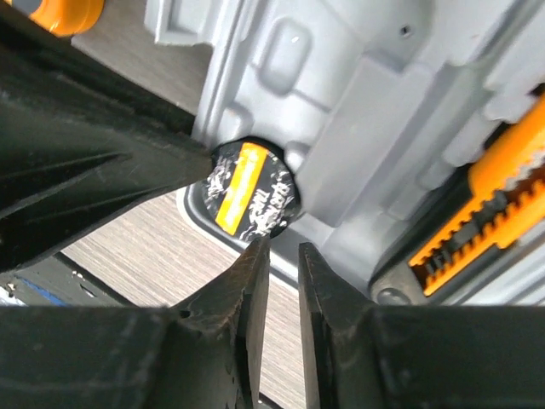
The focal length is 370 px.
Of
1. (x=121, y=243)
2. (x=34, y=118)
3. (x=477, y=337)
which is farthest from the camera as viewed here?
(x=121, y=243)

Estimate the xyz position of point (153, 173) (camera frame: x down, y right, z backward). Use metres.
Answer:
(-0.011, -0.041, -0.130)

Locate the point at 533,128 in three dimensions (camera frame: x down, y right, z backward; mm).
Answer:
(-20, 70, -95)

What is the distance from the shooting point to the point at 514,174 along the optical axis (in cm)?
10.2

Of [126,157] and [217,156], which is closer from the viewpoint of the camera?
[126,157]

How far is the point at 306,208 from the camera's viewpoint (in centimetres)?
14.5

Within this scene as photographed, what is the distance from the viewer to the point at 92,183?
0.393 ft

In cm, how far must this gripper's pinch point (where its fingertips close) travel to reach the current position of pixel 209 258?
7.8

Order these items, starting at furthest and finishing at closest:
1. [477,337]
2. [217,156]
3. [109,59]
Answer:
[109,59] > [217,156] > [477,337]

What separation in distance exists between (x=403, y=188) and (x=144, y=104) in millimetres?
95

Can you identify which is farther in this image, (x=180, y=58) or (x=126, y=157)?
(x=180, y=58)

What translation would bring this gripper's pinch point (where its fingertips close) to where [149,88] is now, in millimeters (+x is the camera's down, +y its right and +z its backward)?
(-69, -59, -18)

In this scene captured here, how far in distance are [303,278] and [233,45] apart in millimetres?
80

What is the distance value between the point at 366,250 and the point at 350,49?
0.081 metres

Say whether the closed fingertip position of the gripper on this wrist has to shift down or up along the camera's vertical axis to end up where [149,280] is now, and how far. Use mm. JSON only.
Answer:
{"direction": "down", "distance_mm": 34}

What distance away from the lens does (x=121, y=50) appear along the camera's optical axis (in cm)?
16.3

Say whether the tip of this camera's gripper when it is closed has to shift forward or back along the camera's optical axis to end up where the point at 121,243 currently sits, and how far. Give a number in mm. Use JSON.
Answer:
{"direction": "forward", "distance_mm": 94}

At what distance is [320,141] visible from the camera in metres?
0.127

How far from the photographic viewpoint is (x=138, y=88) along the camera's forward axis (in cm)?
12.5

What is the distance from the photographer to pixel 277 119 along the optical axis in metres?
0.135

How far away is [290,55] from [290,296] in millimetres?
129

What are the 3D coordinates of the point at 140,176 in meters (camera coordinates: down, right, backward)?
(-0.010, -0.045, -0.128)

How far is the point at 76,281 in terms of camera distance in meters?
0.296

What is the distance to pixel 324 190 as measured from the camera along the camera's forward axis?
13.7 cm

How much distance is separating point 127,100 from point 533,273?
5.62 inches

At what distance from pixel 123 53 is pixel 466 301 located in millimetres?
173
